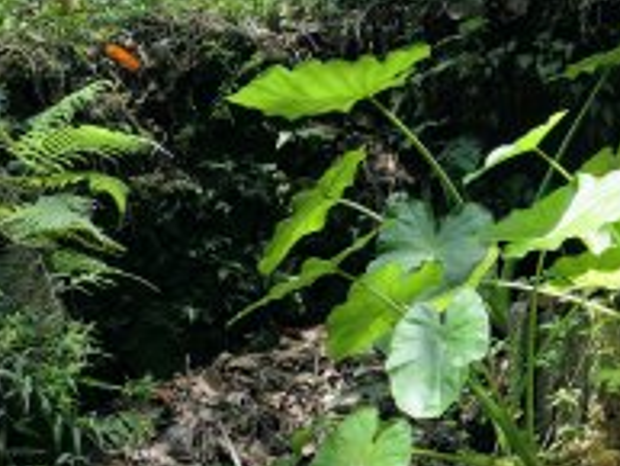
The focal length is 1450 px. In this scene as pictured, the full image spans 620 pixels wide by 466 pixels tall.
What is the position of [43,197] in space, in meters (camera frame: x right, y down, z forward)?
(-0.81, -0.11, 4.51)

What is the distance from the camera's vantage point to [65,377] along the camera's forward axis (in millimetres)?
3994

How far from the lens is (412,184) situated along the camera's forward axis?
5.52m

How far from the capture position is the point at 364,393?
473 cm

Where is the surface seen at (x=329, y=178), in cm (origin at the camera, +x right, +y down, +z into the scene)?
(5, -13, 346)

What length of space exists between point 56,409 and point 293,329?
1.60 m

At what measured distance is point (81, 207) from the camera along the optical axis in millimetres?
4590

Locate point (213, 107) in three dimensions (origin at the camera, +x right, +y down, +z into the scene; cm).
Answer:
(-36, -47, 554)

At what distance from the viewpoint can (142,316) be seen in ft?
16.8

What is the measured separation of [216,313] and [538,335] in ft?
6.07

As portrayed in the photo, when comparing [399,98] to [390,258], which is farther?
[399,98]

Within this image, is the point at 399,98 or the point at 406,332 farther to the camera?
the point at 399,98

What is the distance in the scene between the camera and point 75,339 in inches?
162

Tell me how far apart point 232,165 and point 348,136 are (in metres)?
0.46

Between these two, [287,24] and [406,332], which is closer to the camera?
[406,332]

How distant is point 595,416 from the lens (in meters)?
3.36

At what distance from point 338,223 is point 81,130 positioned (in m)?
1.24

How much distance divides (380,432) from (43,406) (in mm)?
1278

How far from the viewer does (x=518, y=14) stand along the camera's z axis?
546 centimetres

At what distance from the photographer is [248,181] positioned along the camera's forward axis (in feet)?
18.1

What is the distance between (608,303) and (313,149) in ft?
7.38
